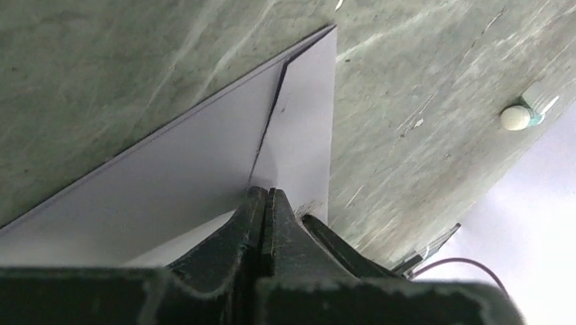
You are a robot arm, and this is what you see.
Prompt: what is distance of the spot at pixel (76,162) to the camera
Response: 88 mm

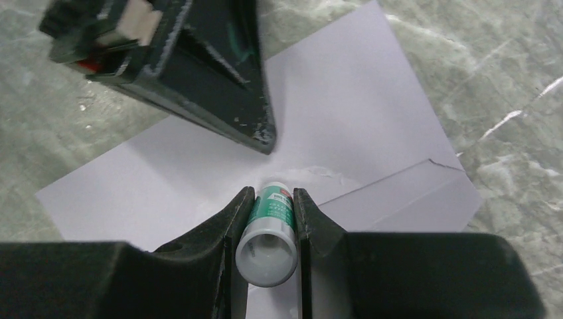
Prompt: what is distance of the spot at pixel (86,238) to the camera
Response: 167 mm

